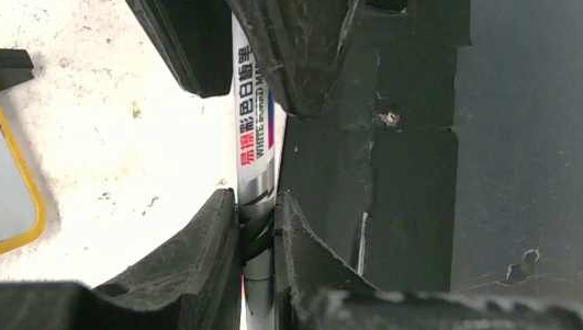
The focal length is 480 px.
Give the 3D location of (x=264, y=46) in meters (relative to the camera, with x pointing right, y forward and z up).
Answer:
(-0.005, 0.091, 0.023)

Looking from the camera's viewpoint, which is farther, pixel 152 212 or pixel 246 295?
pixel 152 212

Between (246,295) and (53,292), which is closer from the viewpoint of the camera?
(53,292)

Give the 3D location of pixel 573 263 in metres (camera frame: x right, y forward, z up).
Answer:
(0.216, 0.374, -0.076)

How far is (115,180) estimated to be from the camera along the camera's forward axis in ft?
0.951

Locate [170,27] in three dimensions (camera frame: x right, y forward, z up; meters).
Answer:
(-0.029, 0.113, 0.033)

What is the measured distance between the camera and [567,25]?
0.402 metres

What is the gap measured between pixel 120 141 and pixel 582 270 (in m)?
0.355

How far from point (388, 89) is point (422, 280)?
0.137 meters

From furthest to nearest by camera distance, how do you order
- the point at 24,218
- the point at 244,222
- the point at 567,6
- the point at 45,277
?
1. the point at 567,6
2. the point at 45,277
3. the point at 24,218
4. the point at 244,222

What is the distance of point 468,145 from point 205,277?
31.7 centimetres

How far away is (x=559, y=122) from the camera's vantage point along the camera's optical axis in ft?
1.270

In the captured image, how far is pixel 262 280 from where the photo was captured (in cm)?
13.2

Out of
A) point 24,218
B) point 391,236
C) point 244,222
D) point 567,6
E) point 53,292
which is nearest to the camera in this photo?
point 53,292

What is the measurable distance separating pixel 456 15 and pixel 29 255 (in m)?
0.344

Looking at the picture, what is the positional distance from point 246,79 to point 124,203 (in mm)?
203

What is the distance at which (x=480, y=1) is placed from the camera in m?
0.380

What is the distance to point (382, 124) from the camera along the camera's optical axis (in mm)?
343

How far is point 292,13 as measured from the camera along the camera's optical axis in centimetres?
9.0

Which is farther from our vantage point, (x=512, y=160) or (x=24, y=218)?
(x=512, y=160)

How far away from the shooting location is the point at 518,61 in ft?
1.258

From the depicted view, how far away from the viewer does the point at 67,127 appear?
285 millimetres

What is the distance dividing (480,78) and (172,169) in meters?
0.243
